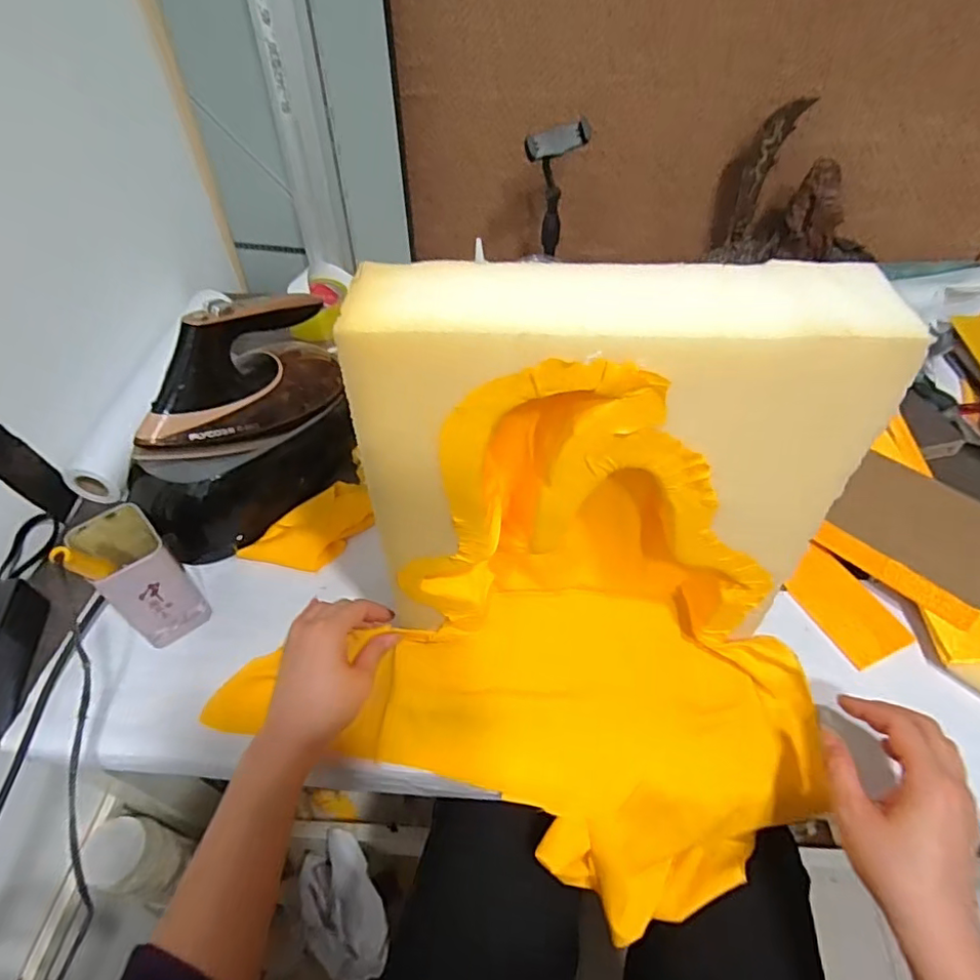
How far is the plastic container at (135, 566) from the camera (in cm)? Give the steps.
Edge pixels: (88, 519), (178, 640)
True size ≈ 13.7 cm
Apparent size = √((178 - 88)² + (640 - 519)²) = 151 px
Focal length ≈ 590 px
Depth = focal length · true size / apparent size = 590 · 13.7 / 151 = 53.5 cm
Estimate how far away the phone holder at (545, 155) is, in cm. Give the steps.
Edge pixels: (584, 118), (543, 258)
True size ≈ 18.7 cm
Apparent size = √((584 - 543)² + (258 - 118)²) = 146 px
Depth = focal length · true size / apparent size = 590 · 18.7 / 146 = 75.6 cm
